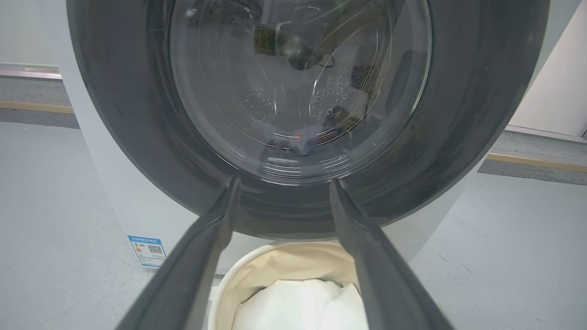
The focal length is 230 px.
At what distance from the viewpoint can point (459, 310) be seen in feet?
1.728

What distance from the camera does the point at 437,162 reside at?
0.285 metres

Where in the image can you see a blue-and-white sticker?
[147, 249]

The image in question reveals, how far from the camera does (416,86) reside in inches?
10.55

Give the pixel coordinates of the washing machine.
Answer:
[115,206]

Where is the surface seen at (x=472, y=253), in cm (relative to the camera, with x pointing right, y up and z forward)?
(55.0, -28.8, 66.7)

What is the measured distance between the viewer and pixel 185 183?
313 millimetres

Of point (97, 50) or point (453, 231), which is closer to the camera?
point (97, 50)

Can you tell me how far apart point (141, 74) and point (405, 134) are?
1.083 ft

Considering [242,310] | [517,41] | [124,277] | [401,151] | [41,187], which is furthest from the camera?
[41,187]

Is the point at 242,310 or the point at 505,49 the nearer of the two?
the point at 505,49

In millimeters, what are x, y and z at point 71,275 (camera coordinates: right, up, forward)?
(-529, -277, 508)

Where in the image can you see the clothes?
[305, 141]

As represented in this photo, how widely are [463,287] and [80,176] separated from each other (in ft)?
4.216

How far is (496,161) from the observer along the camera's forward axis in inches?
40.65

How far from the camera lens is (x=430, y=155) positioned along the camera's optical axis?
0.285 meters

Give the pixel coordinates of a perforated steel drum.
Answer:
(257, 101)

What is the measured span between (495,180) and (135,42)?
4.455ft

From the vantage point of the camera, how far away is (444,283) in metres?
0.584

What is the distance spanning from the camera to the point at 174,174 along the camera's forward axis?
0.306 meters

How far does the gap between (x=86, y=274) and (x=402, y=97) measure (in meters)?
0.763
